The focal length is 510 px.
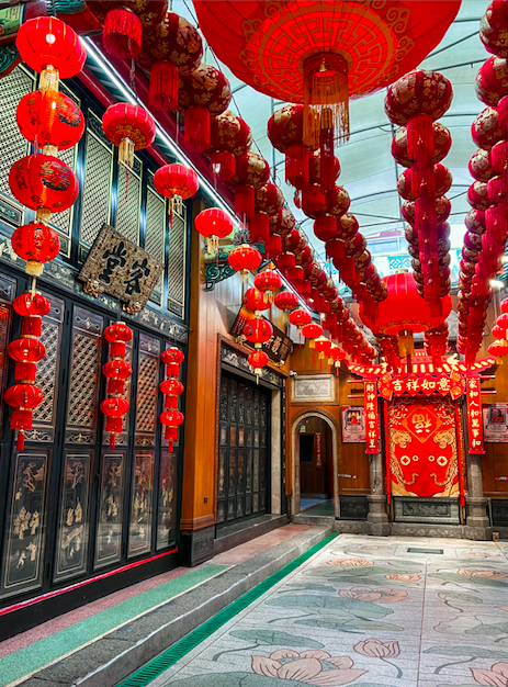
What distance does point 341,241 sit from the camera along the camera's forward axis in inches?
179

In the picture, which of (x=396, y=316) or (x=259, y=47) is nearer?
(x=259, y=47)

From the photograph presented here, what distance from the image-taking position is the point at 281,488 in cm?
1066

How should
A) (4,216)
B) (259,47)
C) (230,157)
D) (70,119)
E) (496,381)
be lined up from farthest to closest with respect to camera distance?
(496,381) > (4,216) > (230,157) > (70,119) > (259,47)

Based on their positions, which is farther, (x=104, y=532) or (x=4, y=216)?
(x=104, y=532)

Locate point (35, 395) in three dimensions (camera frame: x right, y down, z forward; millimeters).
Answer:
(-1547, 369, 3619)

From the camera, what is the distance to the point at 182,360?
240 inches

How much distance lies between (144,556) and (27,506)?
195 cm

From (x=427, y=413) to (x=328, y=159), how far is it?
8734 millimetres

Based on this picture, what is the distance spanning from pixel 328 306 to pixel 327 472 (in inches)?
426

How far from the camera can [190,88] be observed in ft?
8.61

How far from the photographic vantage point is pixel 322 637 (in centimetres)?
416

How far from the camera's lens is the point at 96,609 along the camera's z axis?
14.3 ft

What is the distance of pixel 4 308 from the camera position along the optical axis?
12.3 ft

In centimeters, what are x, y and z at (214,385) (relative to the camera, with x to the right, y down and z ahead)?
(-55, 59, 709)

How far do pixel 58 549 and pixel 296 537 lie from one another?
5433mm

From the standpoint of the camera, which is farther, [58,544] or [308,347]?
[308,347]

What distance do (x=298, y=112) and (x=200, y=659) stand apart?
372cm

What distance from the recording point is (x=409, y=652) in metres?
3.83

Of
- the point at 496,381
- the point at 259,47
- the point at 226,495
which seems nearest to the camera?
the point at 259,47

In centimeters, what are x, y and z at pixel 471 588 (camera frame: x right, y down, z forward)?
(255, 288, 599)

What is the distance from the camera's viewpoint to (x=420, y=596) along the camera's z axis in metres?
5.57

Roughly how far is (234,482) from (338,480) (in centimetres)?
300
